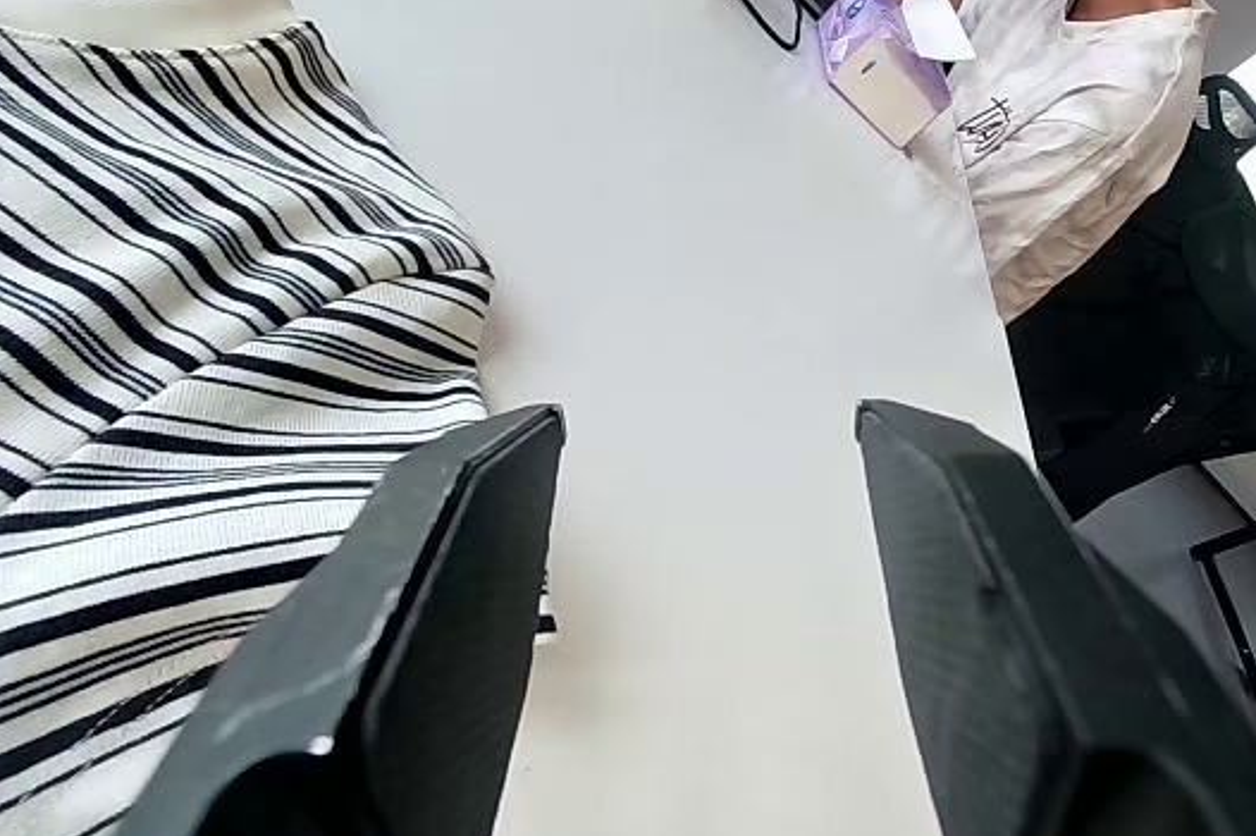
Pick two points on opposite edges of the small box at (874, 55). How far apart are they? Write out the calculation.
Physical size ≈ 14.2 cm
Edges: (831, 7), (930, 117)
Size in pixels = √((930 − 831)² + (117 − 7)²) = 148 px
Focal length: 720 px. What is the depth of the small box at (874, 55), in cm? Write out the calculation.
Distance from the camera = focal length × physical size ÷ size in pixels = 720 × 14.2 ÷ 148 = 69.1 cm
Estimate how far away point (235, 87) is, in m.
0.197
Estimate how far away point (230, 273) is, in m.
0.165
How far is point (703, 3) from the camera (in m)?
0.508
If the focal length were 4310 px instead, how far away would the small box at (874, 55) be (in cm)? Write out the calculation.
Distance from the camera = focal length × physical size ÷ size in pixels = 4310 × 14.2 ÷ 148 = 413.5 cm
